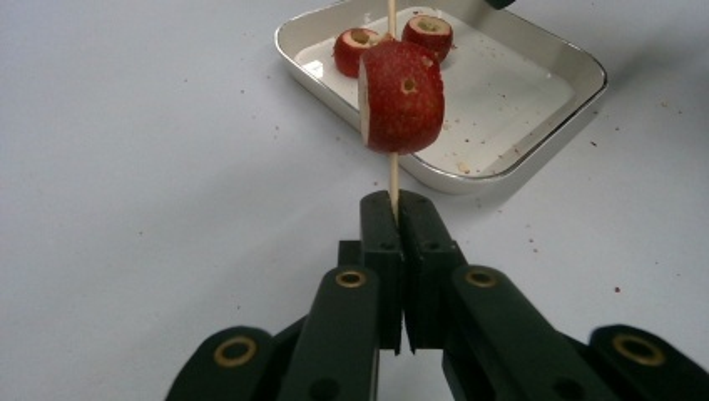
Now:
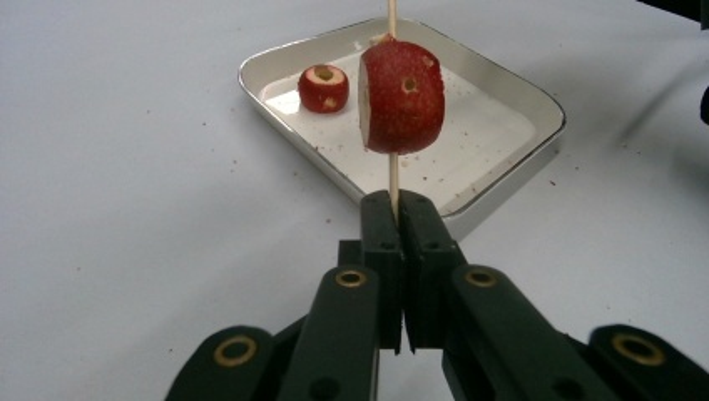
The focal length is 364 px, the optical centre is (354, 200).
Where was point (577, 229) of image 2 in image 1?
[621, 189]
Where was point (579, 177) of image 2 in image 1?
[621, 138]
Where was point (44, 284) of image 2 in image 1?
[112, 246]
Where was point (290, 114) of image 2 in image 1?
[327, 79]
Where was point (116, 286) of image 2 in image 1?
[178, 247]
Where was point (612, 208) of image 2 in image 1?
[656, 168]
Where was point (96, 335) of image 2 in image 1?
[166, 291]
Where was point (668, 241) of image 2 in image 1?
out of view
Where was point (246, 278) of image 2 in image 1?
[301, 238]
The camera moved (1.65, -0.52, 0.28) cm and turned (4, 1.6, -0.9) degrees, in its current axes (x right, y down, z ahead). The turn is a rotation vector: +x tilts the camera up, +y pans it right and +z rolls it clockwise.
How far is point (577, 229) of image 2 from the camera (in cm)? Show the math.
Same point in image 1: (621, 189)
Lens distortion: small
With the camera's turn undone = (621, 189) rotated by (-4, -1.6, 0.9) degrees = (606, 218)
Shift in x = 606 − 577 = 29 px
Pixels from centre = 606 − 354 = 252 px
Depth = (focal length × move right − pixels from centre × move ahead) / shift = (364 × 1.65 − 252 × 0.28) / 29 = (600.6 − 70.56) / 29 = 530.04 / 29 = 18.3 cm
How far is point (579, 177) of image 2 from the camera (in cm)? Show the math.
Same point in image 1: (621, 138)
Lens distortion: small
With the camera's turn undone = (621, 138) rotated by (-4, -1.6, 0.9) degrees = (604, 169)
Shift in x = 604 − 579 = 25 px
Pixels from centre = 604 − 354 = 250 px
Depth = (focal length × move right − pixels from centre × move ahead) / shift = (364 × 1.65 − 250 × 0.28) / 25 = (600.6 − 70) / 25 = 530.6 / 25 = 21.2 cm
